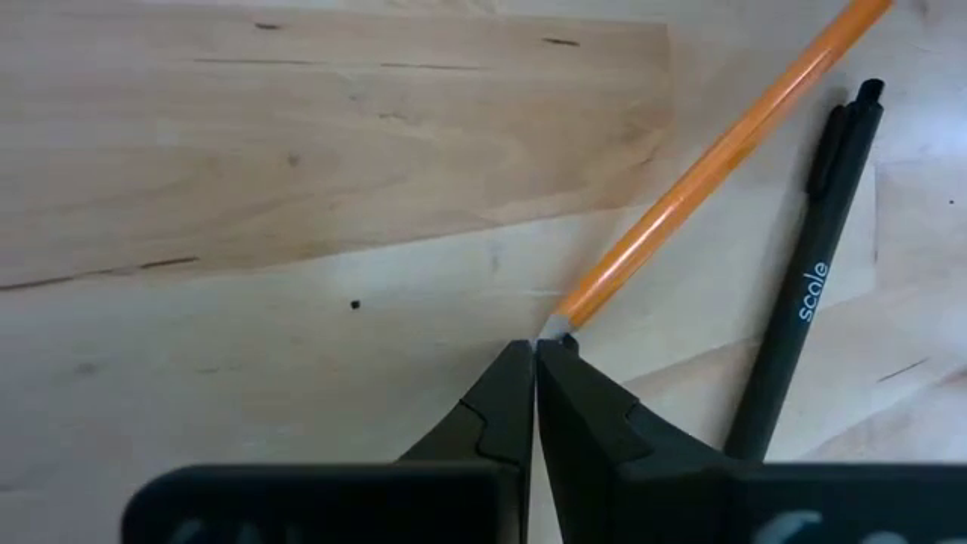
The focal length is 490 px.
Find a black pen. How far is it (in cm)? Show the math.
Pixel: (851, 126)
Edges: (790, 263), (829, 276)
Size in pixels = √((829 − 790)² + (276 − 263)²) = 41 px
Real size ≈ 1.1 cm
Distance = focal length × real size ÷ size in pixels = 490 × 1.1 ÷ 41 = 13.1 cm
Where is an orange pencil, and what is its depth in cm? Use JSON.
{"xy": [736, 142], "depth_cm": 11.2}
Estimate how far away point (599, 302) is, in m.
0.11
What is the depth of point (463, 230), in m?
0.10
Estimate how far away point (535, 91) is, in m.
0.10
